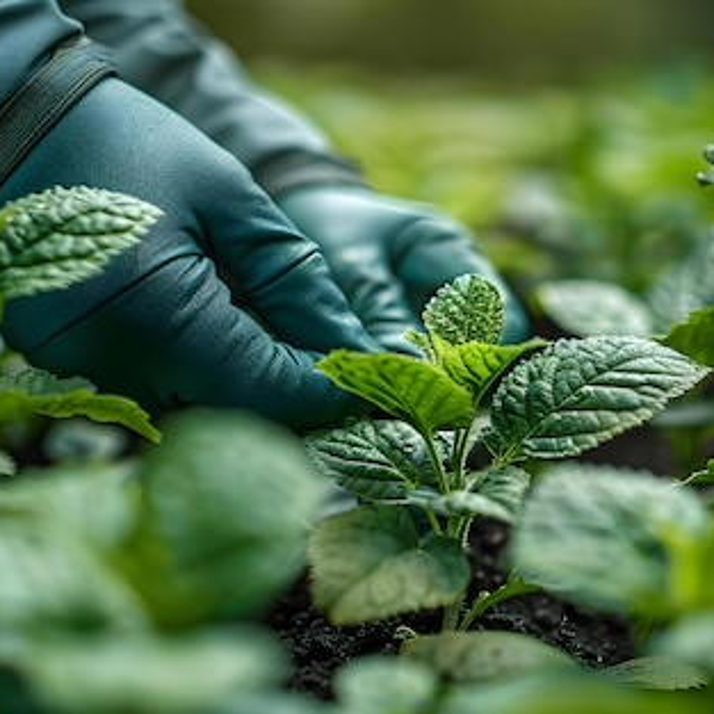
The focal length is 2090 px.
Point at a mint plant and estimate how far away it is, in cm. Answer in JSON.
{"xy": [464, 450], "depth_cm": 74.7}
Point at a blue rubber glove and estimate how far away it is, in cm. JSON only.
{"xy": [183, 277], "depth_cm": 80.6}
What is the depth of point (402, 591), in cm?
68.6
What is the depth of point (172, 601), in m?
0.588
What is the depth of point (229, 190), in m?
0.834
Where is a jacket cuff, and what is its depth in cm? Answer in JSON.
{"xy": [14, 131], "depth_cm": 81.3}
